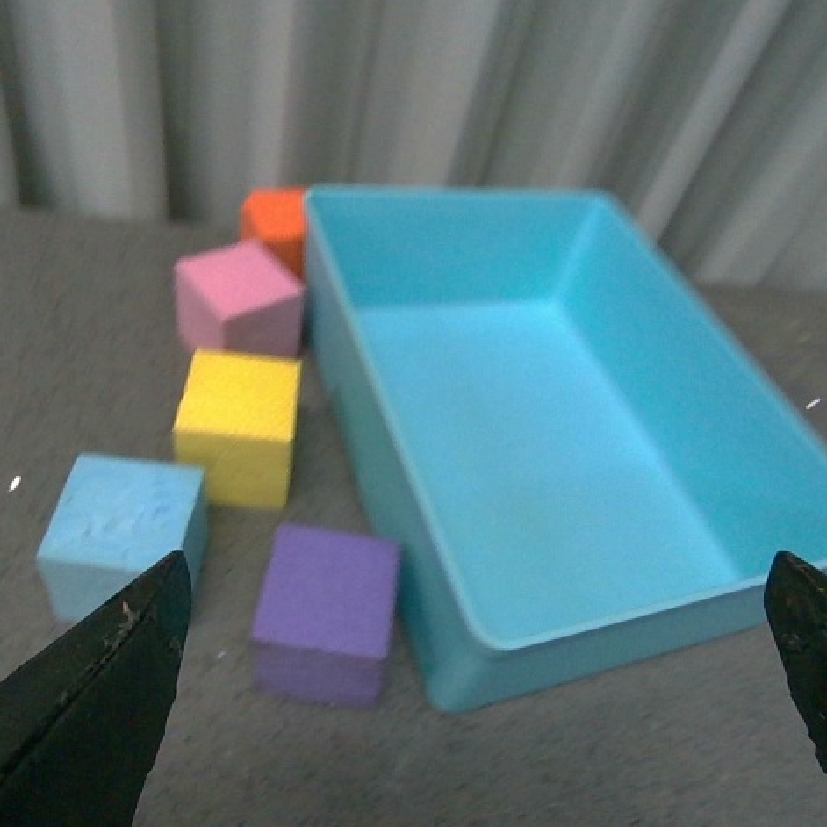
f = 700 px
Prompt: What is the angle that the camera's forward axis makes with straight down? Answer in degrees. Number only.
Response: 46

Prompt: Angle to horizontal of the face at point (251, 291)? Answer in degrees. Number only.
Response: 1

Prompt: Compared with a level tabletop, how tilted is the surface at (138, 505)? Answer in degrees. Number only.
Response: 2

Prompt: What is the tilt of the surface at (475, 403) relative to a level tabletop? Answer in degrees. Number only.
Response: 1

